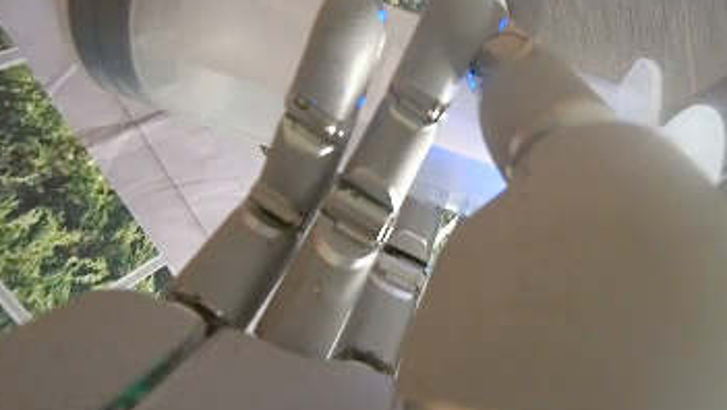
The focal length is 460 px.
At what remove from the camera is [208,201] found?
1.714ft

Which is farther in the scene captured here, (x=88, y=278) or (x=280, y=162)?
(x=88, y=278)

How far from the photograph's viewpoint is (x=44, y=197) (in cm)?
44.6

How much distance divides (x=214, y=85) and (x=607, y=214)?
0.377ft

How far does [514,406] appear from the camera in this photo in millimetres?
51

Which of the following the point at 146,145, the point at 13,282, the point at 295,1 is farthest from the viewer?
the point at 146,145

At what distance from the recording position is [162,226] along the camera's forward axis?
1.630 feet

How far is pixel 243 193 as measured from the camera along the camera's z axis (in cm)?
54.3

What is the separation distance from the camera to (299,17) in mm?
135

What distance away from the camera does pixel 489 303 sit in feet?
0.193

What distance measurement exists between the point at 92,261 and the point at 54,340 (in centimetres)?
45.0

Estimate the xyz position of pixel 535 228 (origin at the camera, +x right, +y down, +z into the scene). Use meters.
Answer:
(0.024, 0.003, 0.061)

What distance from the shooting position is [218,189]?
530 millimetres

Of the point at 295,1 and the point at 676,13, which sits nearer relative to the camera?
the point at 295,1

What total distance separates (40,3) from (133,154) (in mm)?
131

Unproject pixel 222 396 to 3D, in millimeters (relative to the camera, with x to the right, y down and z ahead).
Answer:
(-18, 23, 62)

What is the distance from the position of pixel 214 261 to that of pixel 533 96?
0.222 feet

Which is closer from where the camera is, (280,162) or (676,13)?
(280,162)

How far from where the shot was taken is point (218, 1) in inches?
5.43

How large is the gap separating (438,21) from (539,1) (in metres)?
1.878

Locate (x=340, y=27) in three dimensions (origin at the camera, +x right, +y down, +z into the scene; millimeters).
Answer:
(-4, -32, 98)

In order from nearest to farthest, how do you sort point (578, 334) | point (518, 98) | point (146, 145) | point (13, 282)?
point (578, 334) < point (518, 98) < point (13, 282) < point (146, 145)

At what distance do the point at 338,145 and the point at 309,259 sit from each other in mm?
24
